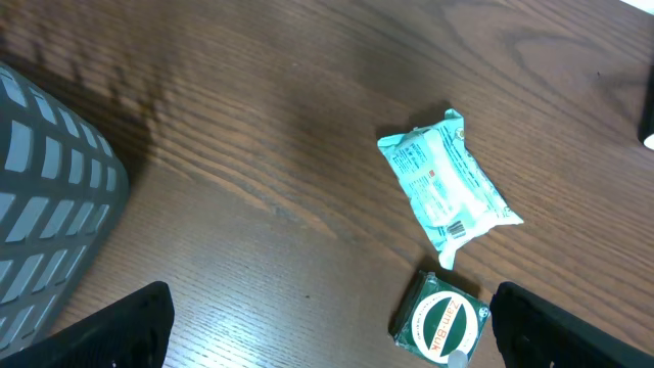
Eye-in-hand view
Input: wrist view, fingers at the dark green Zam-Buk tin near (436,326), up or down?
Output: Down
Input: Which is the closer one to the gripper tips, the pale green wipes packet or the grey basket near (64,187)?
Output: The grey basket
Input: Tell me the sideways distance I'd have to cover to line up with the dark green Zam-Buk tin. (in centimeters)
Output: 8.7cm to the right
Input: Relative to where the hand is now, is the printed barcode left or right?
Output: Right
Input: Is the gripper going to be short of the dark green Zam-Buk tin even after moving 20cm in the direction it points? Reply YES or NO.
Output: NO
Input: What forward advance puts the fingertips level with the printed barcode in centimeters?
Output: ~15.8cm
